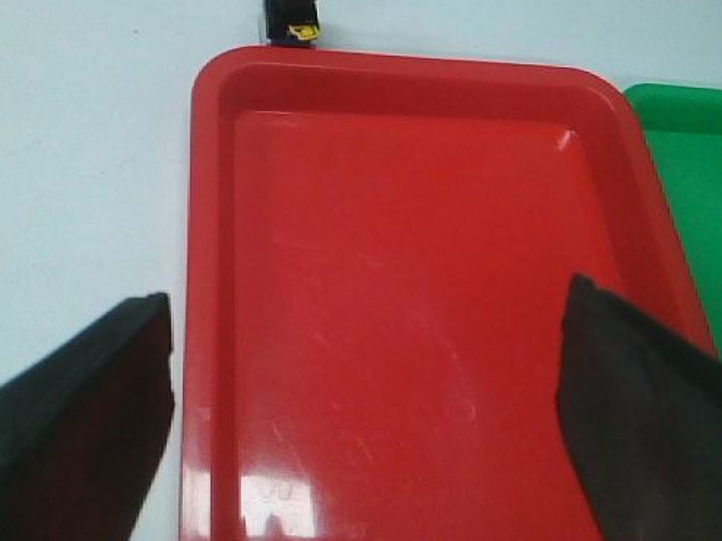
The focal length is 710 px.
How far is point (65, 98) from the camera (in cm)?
38.8
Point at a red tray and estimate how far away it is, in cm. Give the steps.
Pixel: (399, 212)
Opposite edges: (189, 300), (700, 313)
Size in pixels = sqrt((700 - 189)^2 + (313 - 300)^2) = 511 px
Actual size ≈ 26.1 cm
Distance from the camera = focal length * actual size / size in pixels = 710 * 26.1 / 511 = 36.3 cm
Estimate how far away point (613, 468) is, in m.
0.096
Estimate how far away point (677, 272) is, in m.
0.389
